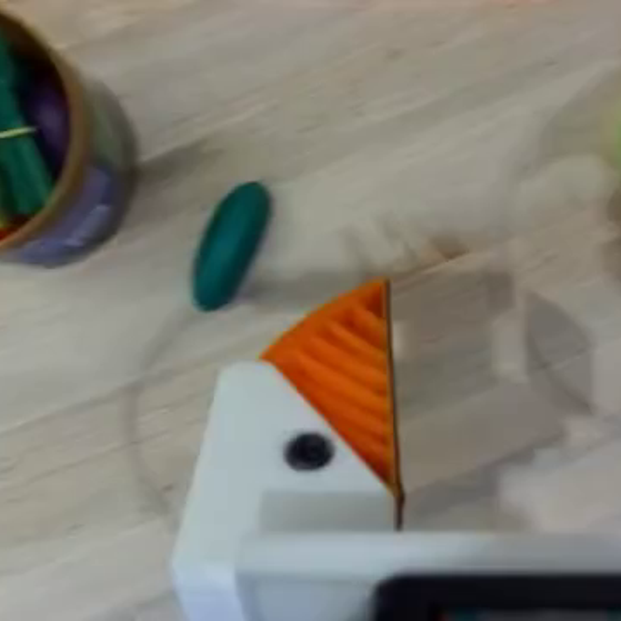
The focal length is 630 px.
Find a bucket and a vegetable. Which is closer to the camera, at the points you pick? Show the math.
Bucket: pixel (75, 192), depth ≈ 36.4 cm
Vegetable: pixel (233, 244), depth ≈ 40.6 cm
Depths: 36.4 < 40.6
Answer: bucket
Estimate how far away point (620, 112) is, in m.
0.47
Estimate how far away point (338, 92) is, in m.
0.47
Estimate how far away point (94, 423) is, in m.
0.43
